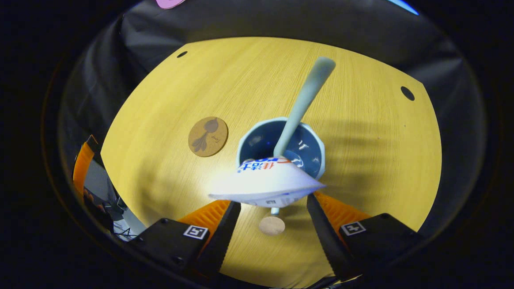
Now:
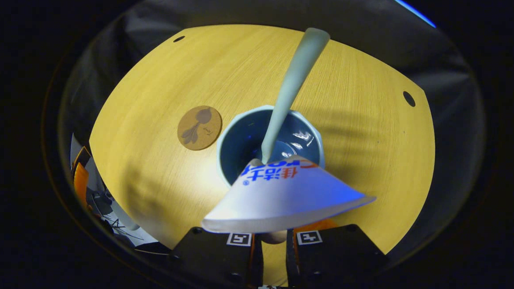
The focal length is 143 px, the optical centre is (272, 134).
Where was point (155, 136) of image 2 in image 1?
[167, 145]
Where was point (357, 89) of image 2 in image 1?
[354, 90]
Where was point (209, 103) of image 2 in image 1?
[215, 114]
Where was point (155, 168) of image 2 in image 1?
[168, 174]
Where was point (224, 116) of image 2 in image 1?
[230, 125]
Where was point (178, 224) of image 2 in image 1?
hidden
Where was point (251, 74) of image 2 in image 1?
[252, 85]
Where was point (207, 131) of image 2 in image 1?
[215, 139]
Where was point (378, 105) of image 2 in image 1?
[375, 104]
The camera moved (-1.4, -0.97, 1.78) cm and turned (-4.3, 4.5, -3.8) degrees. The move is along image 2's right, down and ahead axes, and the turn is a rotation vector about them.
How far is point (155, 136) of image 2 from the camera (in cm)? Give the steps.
Same point in image 1: (167, 145)
Lens distortion: too large to triangulate
Depth ≈ 20.2 cm
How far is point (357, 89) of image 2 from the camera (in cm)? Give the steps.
Same point in image 1: (354, 90)
Lens distortion: too large to triangulate
Depth ≈ 23.9 cm
